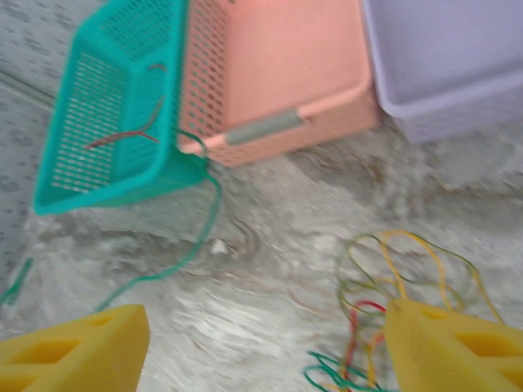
Does the purple basket at pixel [447, 56] appear somewhere other than right of the photo's centre?
no
Cutting the print down the middle and keeping only the left piece, would you still have most of the purple basket at pixel [447, 56]?
no
